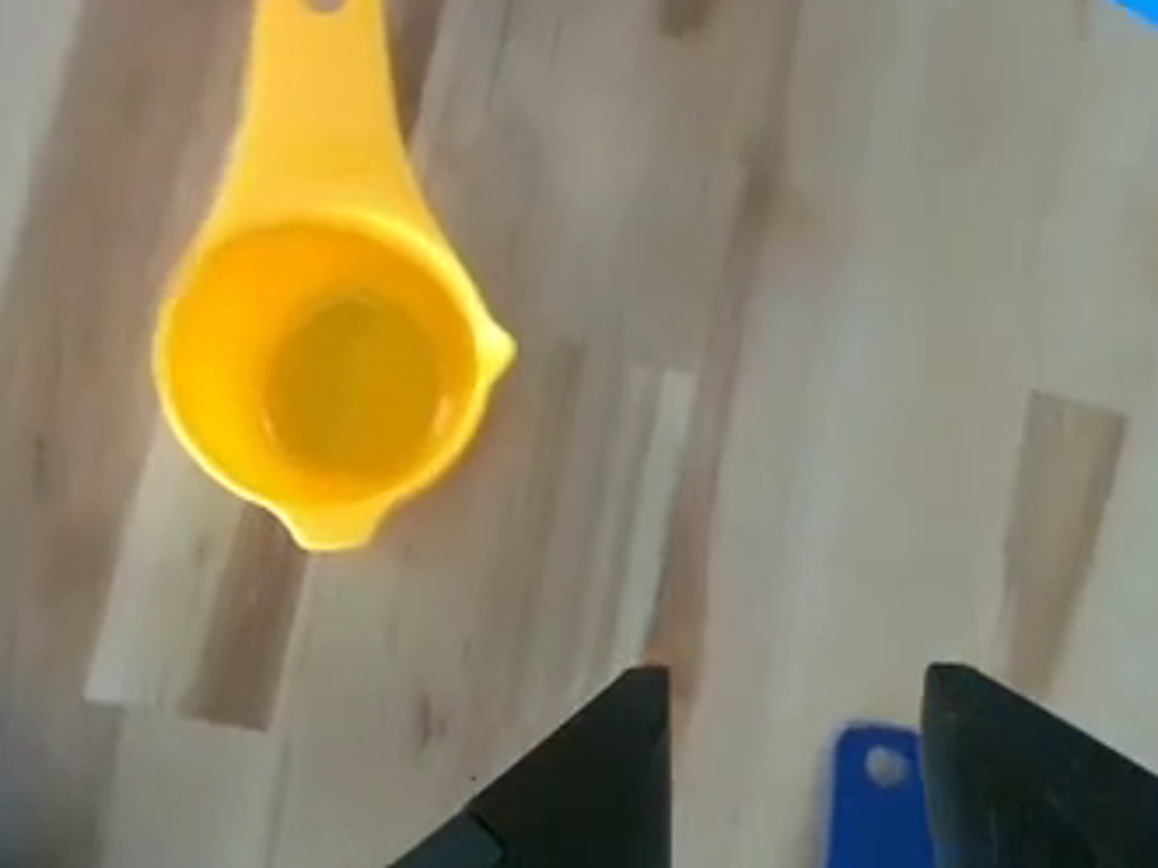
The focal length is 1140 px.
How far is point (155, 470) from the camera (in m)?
0.282
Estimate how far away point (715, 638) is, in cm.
30.2
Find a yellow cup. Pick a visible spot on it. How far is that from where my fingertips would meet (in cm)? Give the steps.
Where the fingertips would meet: pixel (812, 724), depth ~ 11.0 cm
Yellow cup: pixel (330, 341), depth ~ 28.9 cm
Forward = object depth - fingertip depth = 28.9 - 11.0 = 17.9 cm
Right of the fingertips ~ -10.6 cm
Down from the fingertips ~ -6.6 cm
Straight-line distance = sqrt(forward**2 + right**2 + down**2) = sqrt(17.9**2 + (-10.6)**2 + (-6.6)**2) = 21.8 cm
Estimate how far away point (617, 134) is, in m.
0.310
